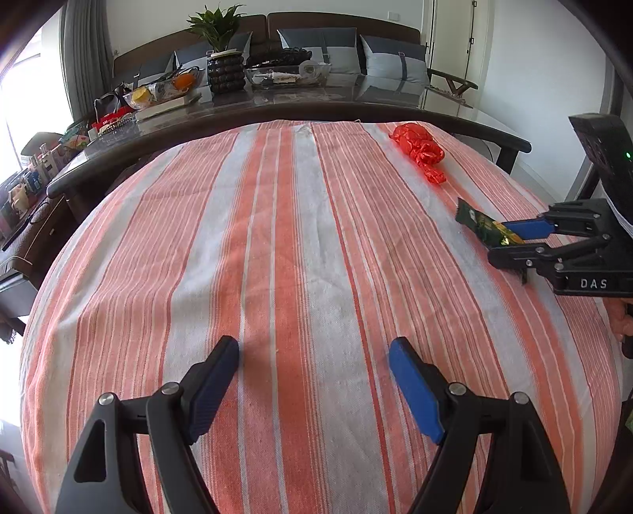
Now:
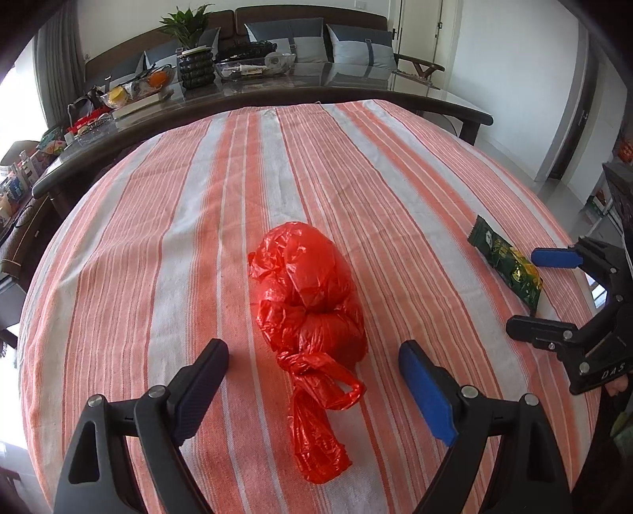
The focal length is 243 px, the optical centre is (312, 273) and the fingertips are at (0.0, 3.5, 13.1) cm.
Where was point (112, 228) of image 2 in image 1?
[117, 263]
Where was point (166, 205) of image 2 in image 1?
[179, 243]
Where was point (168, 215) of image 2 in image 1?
[180, 259]
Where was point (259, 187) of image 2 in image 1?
[292, 234]
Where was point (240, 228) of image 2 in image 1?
[268, 295]
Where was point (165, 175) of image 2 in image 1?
[180, 201]
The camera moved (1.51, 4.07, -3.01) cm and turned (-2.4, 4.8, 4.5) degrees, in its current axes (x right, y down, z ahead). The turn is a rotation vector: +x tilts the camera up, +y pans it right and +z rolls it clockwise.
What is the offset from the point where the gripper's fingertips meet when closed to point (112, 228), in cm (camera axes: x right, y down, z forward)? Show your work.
Match in image 1: (117, 263)
Lens distortion: too large to triangulate
Estimated depth ≈ 16.4 cm
Right of the camera ≈ -18.2 cm
Down from the camera ≈ -4.1 cm
From the fingertips = (right, down, depth) − fingertips = (-18.2, -4.1, 16.4) − (0.0, 3.5, 13.1) = (-18.2, -7.6, 3.3) cm
Between the fingers? no
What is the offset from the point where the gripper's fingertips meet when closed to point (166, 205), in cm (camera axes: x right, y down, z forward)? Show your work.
Match in image 1: (179, 243)
Lens distortion: too large to triangulate
Estimated depth ≈ 18.1 cm
Right of the camera ≈ -12.8 cm
Down from the camera ≈ -6.0 cm
From the fingertips = (right, down, depth) − fingertips = (-12.8, -6.0, 18.1) − (0.0, 3.5, 13.1) = (-12.8, -9.5, 5.0) cm
Between the fingers? no
